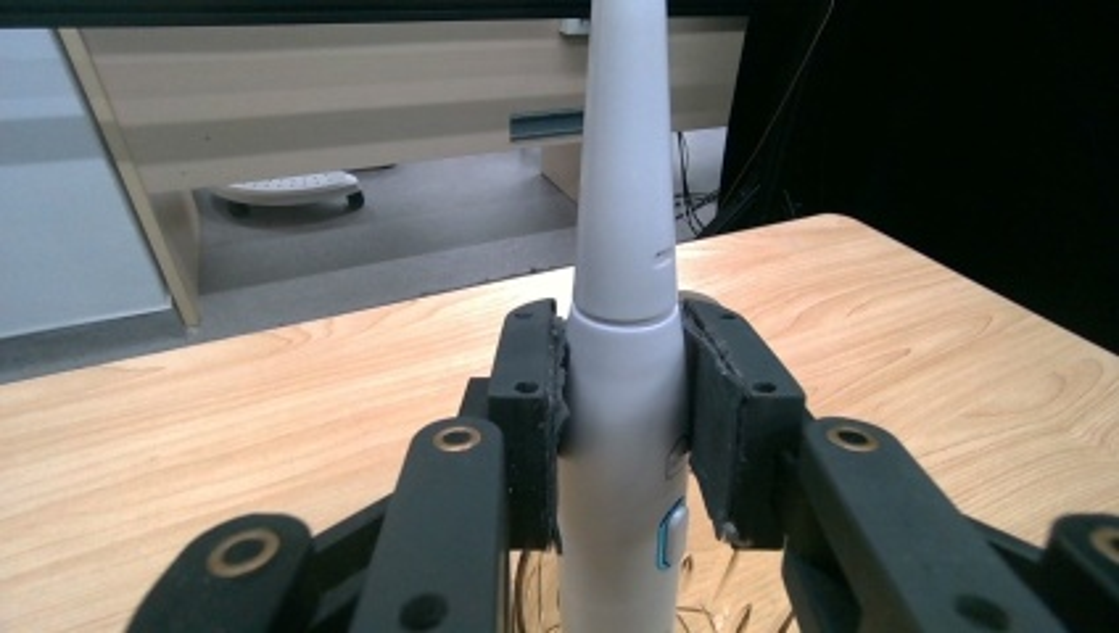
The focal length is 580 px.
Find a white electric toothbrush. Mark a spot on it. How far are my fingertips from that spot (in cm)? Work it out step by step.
Where the fingertips would meet: pixel (608, 354), depth: about 11.4 cm
White electric toothbrush: pixel (624, 510), depth: about 9.5 cm
Forward = object depth - fingertip depth = 9.5 - 11.4 = -1.9 cm
Right of the fingertips: about 0.1 cm
Down from the fingertips: about 2.5 cm
Total distance = sqrt(forward^2 + right^2 + down^2) = sqrt((-1.9)^2 + 0.1^2 + 2.5^2) = 3.1 cm
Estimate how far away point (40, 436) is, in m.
0.287
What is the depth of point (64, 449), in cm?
28.2
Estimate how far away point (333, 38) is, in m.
1.077
